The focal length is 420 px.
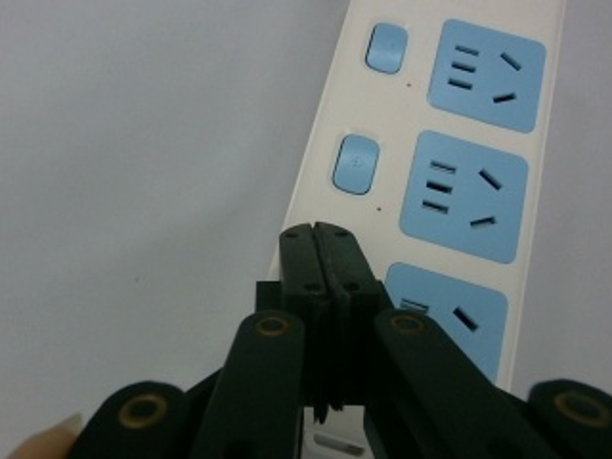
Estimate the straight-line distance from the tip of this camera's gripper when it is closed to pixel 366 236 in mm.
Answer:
17

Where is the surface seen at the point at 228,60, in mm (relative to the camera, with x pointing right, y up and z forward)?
(-31, 68, 164)

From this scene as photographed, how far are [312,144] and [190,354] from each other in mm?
80

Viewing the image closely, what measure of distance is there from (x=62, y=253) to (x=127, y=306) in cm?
3.0

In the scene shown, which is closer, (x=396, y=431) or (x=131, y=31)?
(x=396, y=431)

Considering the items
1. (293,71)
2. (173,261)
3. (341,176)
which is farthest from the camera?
(293,71)

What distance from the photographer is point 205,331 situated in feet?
0.458

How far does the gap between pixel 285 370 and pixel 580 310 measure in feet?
0.461

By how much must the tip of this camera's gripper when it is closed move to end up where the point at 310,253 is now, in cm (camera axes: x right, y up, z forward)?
(-0.1, 0.2, -2.4)

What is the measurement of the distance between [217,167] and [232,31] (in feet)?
0.195

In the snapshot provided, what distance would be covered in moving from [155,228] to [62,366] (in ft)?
0.180

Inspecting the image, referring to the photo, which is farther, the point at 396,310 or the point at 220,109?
the point at 220,109

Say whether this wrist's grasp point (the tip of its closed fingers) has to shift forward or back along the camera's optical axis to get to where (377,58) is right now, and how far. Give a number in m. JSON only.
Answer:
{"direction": "forward", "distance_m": 0.020}

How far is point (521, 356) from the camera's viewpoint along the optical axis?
0.150m

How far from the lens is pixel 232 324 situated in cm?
14.1

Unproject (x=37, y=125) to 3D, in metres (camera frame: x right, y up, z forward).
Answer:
(-0.102, 0.039, 0.150)

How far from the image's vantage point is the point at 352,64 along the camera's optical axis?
133 mm

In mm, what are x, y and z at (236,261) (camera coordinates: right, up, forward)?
(-25, -11, 146)

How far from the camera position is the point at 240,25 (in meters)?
0.169

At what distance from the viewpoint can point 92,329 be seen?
136 mm

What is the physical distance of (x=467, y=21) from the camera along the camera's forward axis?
14.0 centimetres

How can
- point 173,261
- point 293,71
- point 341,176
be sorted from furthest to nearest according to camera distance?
point 293,71, point 173,261, point 341,176

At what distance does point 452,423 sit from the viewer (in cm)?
5.1

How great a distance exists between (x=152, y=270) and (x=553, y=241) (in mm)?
149

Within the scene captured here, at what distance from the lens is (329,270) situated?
0.278 feet

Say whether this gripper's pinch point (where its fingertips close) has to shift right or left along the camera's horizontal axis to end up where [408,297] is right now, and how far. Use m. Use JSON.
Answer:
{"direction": "right", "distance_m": 0.026}
